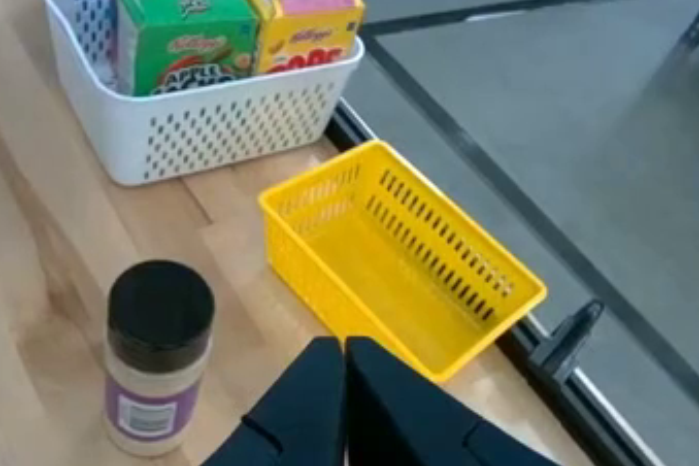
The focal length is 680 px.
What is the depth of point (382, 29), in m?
2.244
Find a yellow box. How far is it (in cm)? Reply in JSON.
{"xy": [308, 5], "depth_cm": 41.1}
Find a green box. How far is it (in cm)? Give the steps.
Location: (184, 21)
Edge pixels: (118, 42), (254, 34)
Apparent size = √((254 − 118)² + (42 − 34)²) = 136 px
True size ≈ 7.9 cm
Depth = focal length × true size / apparent size = 680 × 7.9 / 136 = 39.5 cm
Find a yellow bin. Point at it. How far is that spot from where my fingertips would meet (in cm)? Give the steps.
Where the fingertips would meet: at (357, 375), depth ≈ 10.9 cm
Yellow bin: at (409, 281), depth ≈ 45.5 cm
Forward = object depth − fingertip depth = 45.5 − 10.9 = 34.6 cm
Right of the fingertips ≈ 6.8 cm
Down from the fingertips ≈ -0.5 cm
Distance = √(forward² + right² + down²) = √(34.6² + 6.8² + (-0.5)²) = 35.3 cm
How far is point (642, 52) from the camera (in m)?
2.511
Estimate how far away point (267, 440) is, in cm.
7.1
